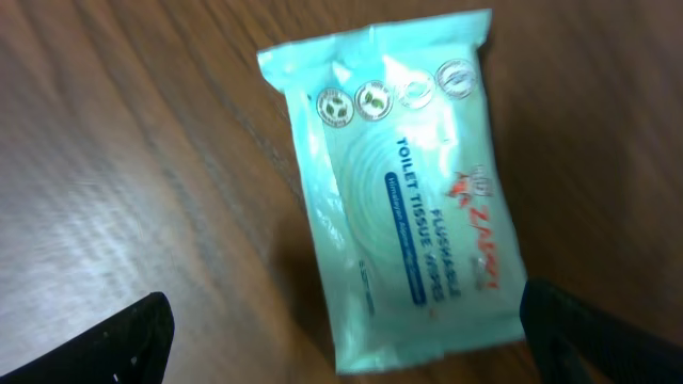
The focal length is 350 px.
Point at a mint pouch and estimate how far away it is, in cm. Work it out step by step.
Pixel: (378, 83)
Endpoints: (372, 25), (440, 355)
Size in the image = sqrt((440 - 372)^2 + (355 - 25)^2) = 337 px
True size: about 12.4 cm
Distance from the camera = focal length * true size / size in the image = 350 * 12.4 / 337 = 12.9 cm
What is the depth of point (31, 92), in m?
0.14
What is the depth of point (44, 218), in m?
0.13
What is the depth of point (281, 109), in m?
0.14
